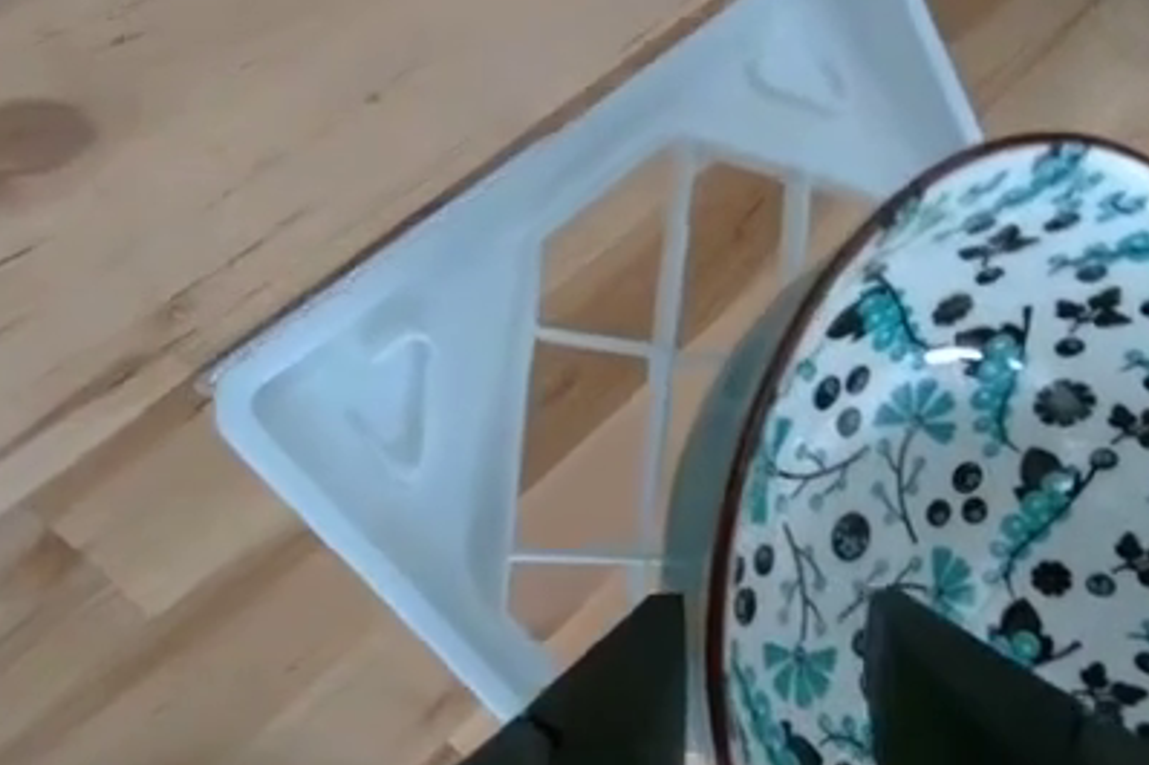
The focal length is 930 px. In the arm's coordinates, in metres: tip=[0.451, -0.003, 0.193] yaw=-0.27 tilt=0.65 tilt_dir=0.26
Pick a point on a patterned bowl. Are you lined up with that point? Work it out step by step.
Patterned bowl: pixel (1014, 448)
Spot straight below the gripper: (363, 501)
Offset right in the picture ≈ 0.075 m
Offset up in the picture ≈ 0.019 m
Picture right, in the arm's axes = (cos(yaw), sin(yaw)) = (cos(-0.27), sin(-0.27)) = (0.964, -0.267)
Picture up, in the arm's axes = (-sin(yaw), cos(yaw)) = (0.267, 0.964)
Move = offset right × picture right + offset up × picture up = 0.075 × (0.964, -0.267) + 0.019 × (0.267, 0.964) = (0.077, -0.002) m
New position = tip + move = (0.451, -0.003) + (0.077, -0.002) = (0.528, -0.005) m
Length of the move = √(0.077² + (-0.002)²) = 0.077 m
Lined up (within 0.02 m)? 0.077 ≥ 0.02, so no
